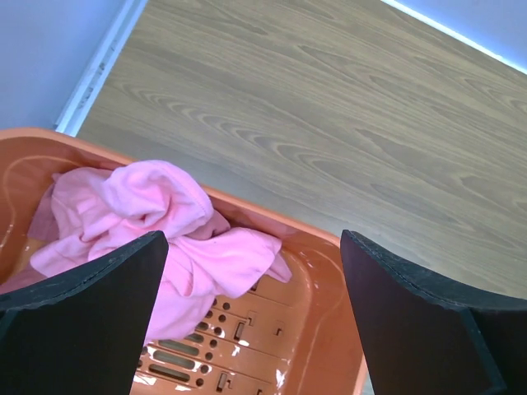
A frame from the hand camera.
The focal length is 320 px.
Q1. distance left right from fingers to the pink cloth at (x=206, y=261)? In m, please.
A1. left 0.052 meters

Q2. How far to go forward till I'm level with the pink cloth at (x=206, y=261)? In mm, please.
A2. about 72 millimeters

